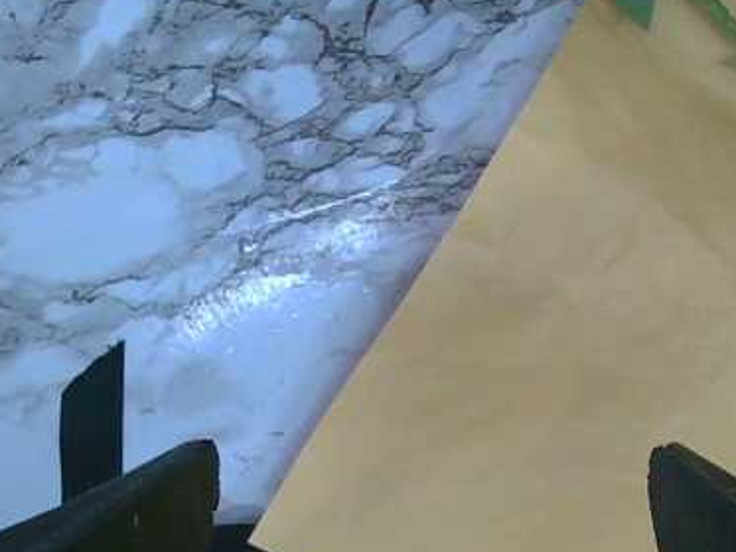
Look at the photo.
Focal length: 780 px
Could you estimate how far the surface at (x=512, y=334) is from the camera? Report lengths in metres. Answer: approx. 0.300m
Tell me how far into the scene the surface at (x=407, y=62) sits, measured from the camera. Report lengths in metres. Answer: approx. 0.321m
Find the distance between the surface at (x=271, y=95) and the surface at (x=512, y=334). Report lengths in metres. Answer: approx. 0.135m
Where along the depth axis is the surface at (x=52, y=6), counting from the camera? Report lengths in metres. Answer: approx. 0.329m
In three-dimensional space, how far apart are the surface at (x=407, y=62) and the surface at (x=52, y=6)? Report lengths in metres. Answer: approx. 0.139m
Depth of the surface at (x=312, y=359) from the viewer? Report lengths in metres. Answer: approx. 0.326m
